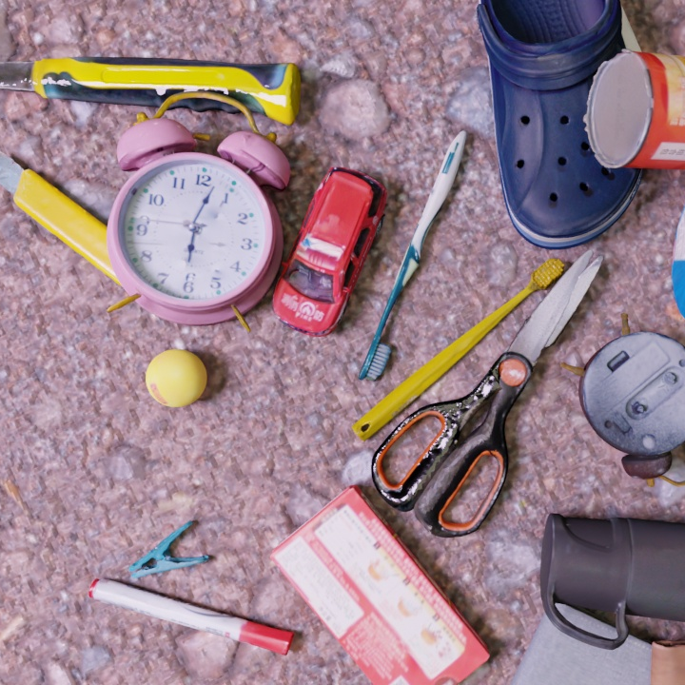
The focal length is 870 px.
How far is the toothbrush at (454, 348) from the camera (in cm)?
61.6
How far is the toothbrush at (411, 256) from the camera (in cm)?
61.8
